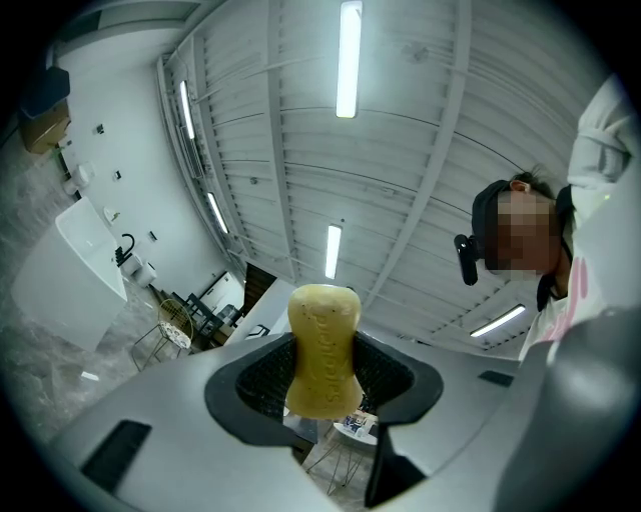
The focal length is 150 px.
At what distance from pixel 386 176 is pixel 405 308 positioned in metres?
2.63

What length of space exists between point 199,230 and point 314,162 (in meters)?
4.19

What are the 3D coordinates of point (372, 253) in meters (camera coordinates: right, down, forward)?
(0.784, -0.073, 2.363)

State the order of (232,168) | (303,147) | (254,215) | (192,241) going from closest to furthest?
(303,147) → (232,168) → (254,215) → (192,241)

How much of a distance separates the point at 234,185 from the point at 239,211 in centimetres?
71.1

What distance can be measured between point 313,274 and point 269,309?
5.015 feet

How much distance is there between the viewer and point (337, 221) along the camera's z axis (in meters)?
2.26

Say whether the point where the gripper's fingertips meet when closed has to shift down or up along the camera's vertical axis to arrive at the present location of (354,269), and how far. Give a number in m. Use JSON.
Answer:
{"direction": "down", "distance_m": 0.167}

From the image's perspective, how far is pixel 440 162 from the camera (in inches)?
39.83

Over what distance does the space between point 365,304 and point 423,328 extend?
5.193 ft

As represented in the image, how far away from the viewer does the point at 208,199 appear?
11.812ft

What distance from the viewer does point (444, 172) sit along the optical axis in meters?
1.16

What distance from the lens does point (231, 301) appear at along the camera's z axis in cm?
570.9

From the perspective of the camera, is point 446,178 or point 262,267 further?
point 262,267

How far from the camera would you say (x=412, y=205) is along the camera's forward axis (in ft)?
5.13

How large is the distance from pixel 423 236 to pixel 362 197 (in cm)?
93.8

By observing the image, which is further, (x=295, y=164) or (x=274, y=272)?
(x=274, y=272)

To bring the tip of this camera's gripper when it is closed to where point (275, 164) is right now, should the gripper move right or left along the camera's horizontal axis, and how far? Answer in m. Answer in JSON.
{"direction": "left", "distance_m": 0.659}

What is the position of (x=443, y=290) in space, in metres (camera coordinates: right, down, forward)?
(1.994, 0.543, 2.104)

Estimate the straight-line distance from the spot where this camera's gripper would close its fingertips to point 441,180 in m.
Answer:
1.86

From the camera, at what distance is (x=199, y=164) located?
8.301 feet

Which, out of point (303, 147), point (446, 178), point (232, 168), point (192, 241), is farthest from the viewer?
point (192, 241)

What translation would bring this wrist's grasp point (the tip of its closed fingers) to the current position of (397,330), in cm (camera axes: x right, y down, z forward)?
(169.6, 162.8, 298.8)

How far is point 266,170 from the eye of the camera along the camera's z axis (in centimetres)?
217.9

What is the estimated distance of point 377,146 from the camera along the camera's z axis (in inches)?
52.41

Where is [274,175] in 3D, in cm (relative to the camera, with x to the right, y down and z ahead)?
(-69.3, -118.8, 195.6)
